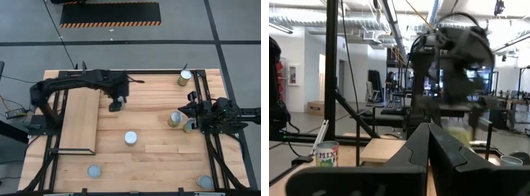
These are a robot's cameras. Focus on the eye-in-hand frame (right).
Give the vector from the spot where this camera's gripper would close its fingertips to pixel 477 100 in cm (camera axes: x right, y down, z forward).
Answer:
(15.6, -1.4, 27.6)

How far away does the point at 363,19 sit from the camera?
16.208ft

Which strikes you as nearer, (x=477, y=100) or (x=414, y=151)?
(x=414, y=151)

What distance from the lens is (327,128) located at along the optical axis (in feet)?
2.563

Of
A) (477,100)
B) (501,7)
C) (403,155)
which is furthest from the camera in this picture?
(501,7)

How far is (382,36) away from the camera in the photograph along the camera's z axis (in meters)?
5.553

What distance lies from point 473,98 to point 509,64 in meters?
5.807

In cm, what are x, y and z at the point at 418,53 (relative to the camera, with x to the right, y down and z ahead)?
(7.3, -16.4, 66.1)

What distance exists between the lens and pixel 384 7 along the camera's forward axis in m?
2.996

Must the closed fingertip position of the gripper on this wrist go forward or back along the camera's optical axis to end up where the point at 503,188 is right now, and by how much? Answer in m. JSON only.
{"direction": "back", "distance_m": 0.073}

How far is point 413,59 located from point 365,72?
16.993ft

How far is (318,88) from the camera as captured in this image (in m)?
6.149

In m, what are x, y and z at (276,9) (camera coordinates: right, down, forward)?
(-3.272, -2.344, 4.955)

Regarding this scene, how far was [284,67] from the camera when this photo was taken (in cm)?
561.7

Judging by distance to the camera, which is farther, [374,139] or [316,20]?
[316,20]

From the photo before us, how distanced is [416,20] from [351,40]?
216.3 centimetres

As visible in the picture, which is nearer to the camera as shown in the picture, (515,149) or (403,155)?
(403,155)

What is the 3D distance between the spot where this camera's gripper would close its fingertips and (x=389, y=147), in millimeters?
578

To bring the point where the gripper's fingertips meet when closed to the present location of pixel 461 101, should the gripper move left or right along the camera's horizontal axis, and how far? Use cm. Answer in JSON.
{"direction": "right", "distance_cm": 12.1}

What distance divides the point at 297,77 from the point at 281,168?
4.112m

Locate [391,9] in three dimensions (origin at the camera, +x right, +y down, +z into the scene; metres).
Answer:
(-0.141, -1.528, 3.076)

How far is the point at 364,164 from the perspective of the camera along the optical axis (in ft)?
1.949

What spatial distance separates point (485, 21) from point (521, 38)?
3.570 feet

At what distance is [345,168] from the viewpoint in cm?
3.6

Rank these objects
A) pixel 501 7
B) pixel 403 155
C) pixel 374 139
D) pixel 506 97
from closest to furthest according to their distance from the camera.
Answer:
pixel 403 155 < pixel 374 139 < pixel 501 7 < pixel 506 97

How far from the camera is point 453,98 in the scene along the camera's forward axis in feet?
1.289

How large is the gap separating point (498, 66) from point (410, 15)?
3038 millimetres
